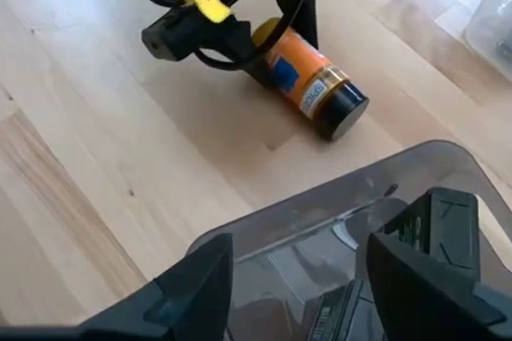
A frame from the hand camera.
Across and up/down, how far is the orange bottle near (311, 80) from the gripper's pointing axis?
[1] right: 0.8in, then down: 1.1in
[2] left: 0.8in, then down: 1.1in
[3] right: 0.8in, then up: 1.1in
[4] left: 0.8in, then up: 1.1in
[3]
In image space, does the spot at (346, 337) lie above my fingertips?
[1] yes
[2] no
[2]
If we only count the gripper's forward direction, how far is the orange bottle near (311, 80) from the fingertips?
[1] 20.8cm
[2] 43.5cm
[1]
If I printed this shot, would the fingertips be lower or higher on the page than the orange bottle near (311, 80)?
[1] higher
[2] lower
[2]
